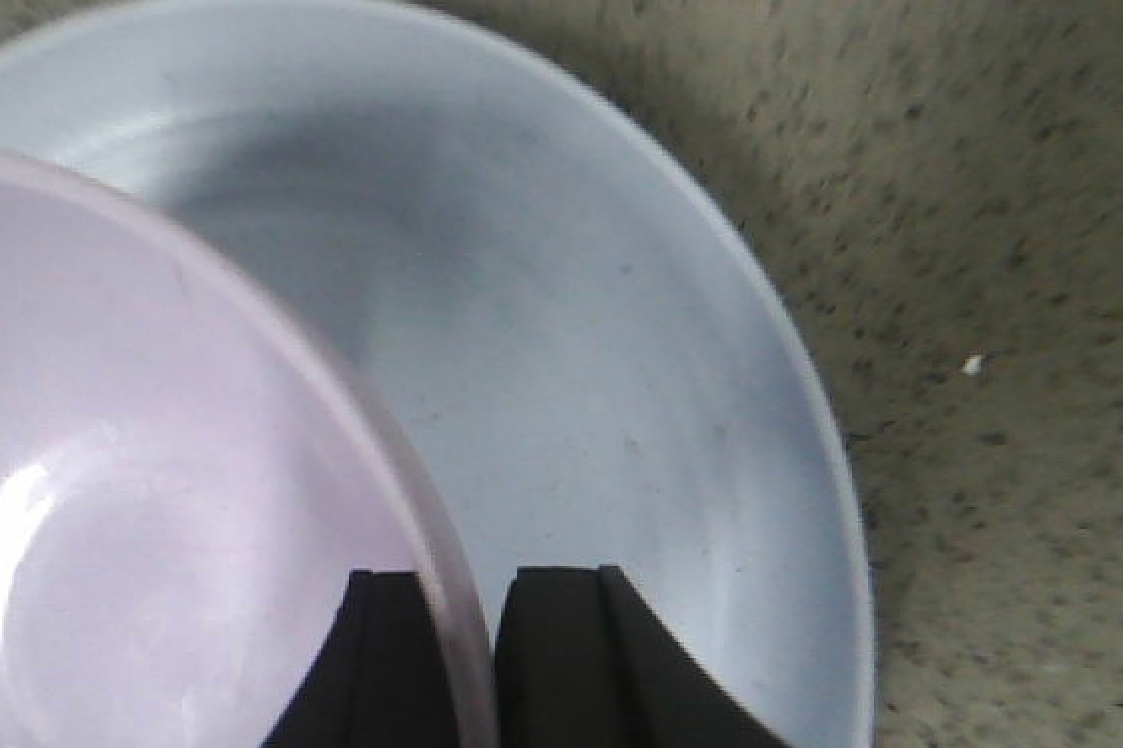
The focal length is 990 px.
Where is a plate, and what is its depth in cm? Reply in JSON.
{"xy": [585, 354], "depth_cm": 18.2}
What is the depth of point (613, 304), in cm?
17.9
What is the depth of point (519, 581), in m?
0.106
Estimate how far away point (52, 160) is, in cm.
19.5
